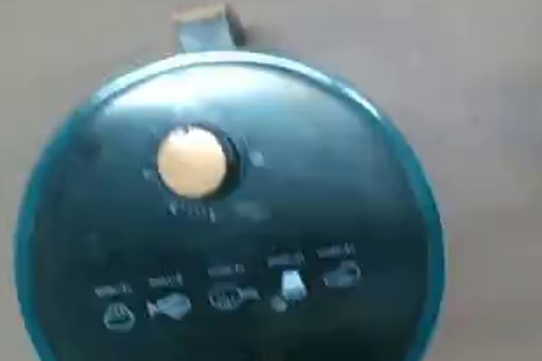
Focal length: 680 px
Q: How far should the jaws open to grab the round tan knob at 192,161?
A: 3.2 centimetres
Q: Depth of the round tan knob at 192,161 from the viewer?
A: 30.5 centimetres
